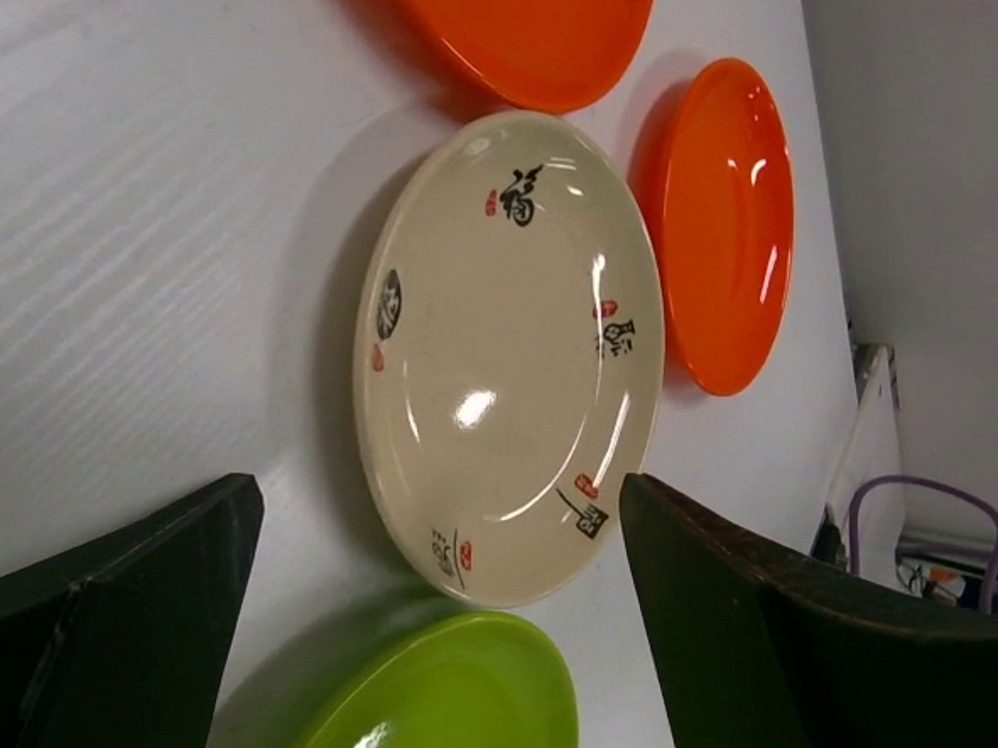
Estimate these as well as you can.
Robot self-check: advance 4 inches in gripper direction; still short of the cream plate @ (509,367)?
=> No.
How far away does the orange plate @ (718,210) sit from the point where this was shot?
=> 12 inches.
Distance of the lime-green plate @ (460,721) from the gripper fingertips?
=> 4 inches.
To center the gripper on the orange plate @ (718,210), go left or right?
=> Right.
Left or right: where is the cream plate @ (509,367) relative to the jaws?
=> Right.
